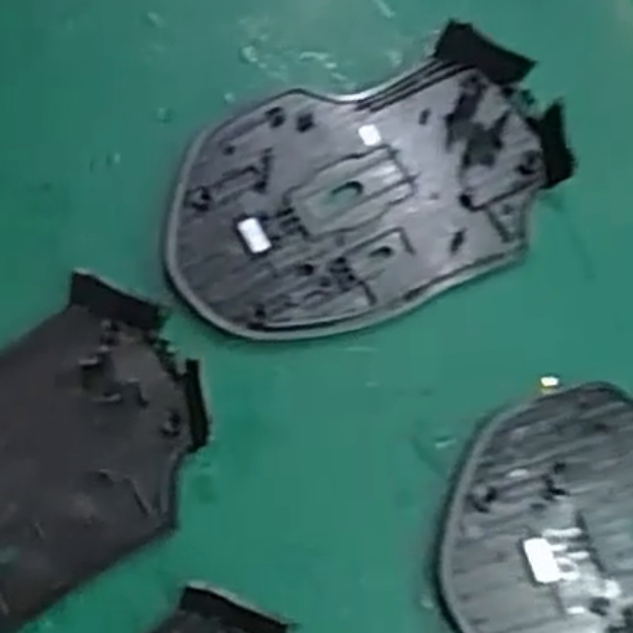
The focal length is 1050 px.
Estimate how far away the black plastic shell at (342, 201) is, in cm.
29.8
